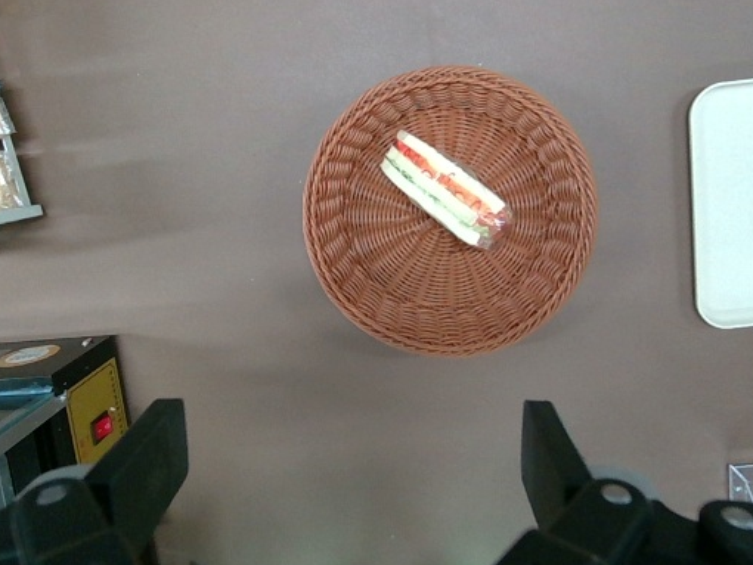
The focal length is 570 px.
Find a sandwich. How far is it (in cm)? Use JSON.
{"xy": [445, 189], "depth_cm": 52.4}
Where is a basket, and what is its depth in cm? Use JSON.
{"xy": [368, 278], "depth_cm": 62.6}
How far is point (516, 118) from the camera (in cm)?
57.8
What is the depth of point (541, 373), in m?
0.651
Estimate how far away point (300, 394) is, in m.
0.668
